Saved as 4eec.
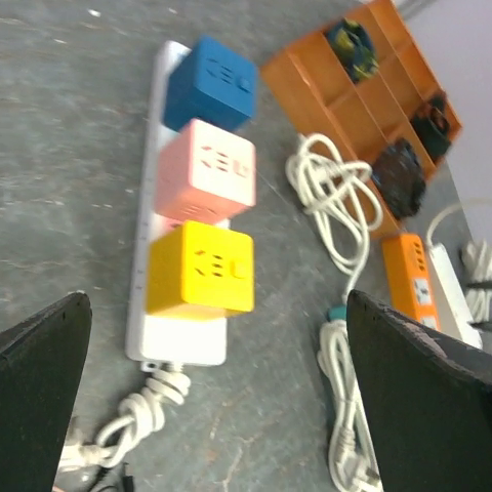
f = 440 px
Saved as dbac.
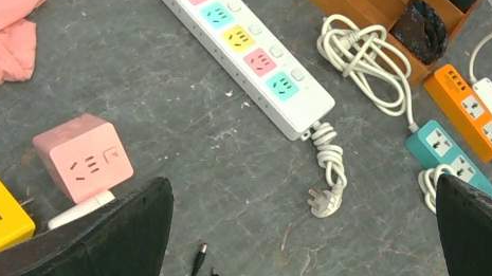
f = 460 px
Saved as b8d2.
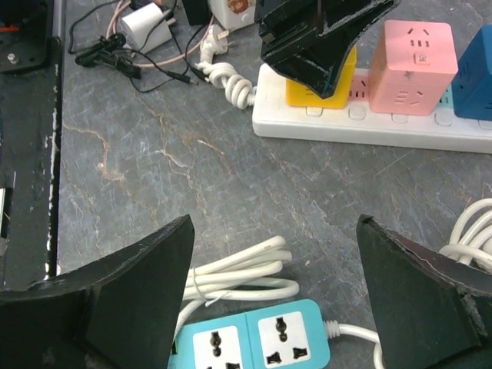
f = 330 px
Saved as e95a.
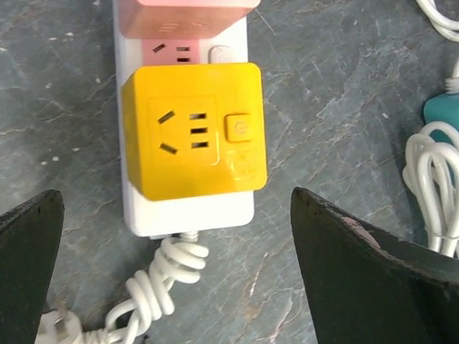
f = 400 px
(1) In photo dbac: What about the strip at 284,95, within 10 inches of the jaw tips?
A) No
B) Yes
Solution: A)
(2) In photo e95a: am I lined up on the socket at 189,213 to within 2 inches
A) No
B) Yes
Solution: A)
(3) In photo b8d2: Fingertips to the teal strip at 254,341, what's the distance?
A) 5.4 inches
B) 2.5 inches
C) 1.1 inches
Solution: A)
